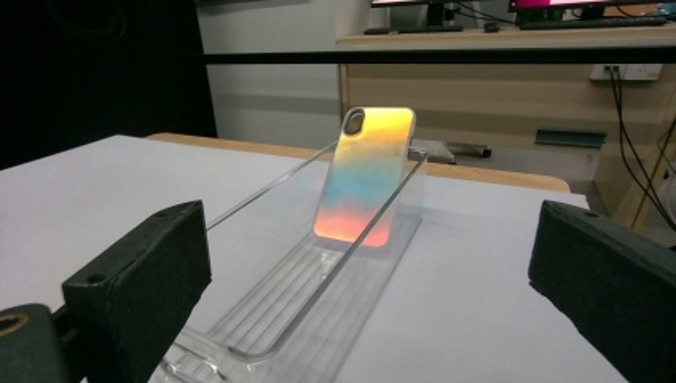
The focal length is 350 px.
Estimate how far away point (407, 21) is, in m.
1.97
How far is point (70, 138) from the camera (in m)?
1.26
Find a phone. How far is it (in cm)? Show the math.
Position in the image: (367, 169)
Endpoints: (346, 239), (385, 109)
Size in pixels = sqrt((385 - 346)**2 + (239 - 109)**2) = 136 px
Real size ~ 13.6 cm
Distance = focal length * real size / size in pixels = 350 * 13.6 / 136 = 35.0 cm
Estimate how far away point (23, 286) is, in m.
0.29
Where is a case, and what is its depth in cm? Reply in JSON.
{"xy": [279, 315], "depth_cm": 24.6}
